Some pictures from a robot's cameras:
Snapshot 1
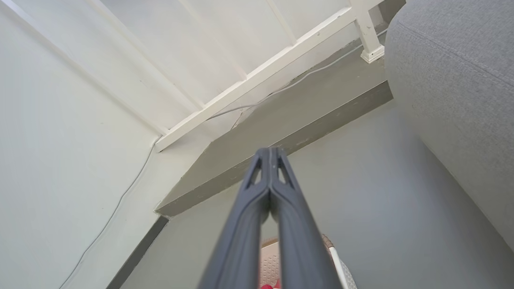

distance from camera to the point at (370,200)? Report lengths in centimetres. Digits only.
52.6
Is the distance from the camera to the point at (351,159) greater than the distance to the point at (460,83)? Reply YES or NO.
YES.
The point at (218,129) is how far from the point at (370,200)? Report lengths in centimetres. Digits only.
73.1
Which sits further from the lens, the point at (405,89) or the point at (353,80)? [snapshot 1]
point at (353,80)
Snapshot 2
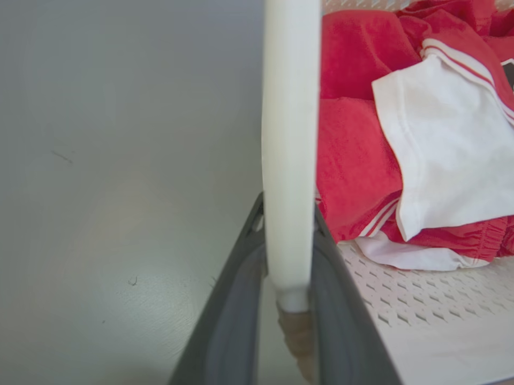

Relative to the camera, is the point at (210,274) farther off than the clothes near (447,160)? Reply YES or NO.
YES.
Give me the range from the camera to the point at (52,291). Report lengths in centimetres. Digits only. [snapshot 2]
23.9
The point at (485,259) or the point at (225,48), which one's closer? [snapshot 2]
point at (485,259)
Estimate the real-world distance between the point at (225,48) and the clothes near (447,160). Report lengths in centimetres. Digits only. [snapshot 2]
21.0
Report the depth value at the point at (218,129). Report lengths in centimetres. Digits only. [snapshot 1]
107.3
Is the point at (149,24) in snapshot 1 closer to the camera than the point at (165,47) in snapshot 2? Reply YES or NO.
NO.
